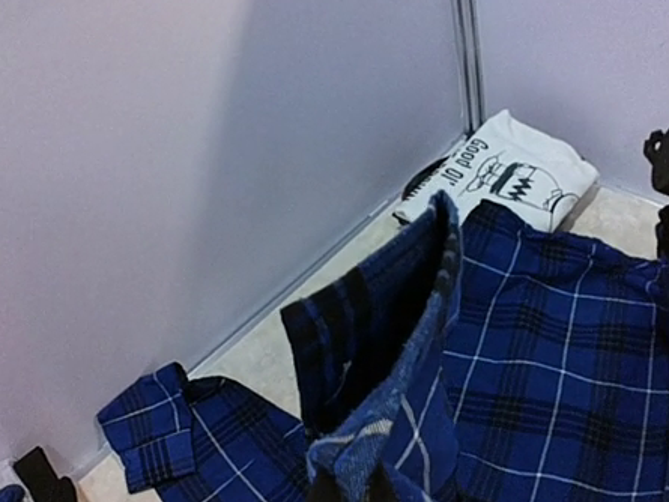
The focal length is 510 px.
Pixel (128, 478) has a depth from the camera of 54.7 cm.
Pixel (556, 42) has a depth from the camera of 70.4 cm.
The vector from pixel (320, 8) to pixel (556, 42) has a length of 38.6 cm.
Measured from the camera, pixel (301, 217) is 70.9 cm away.
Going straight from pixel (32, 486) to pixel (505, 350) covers 55.3 cm.
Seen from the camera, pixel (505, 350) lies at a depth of 56.2 cm.
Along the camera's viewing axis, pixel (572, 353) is 53.7 cm out.
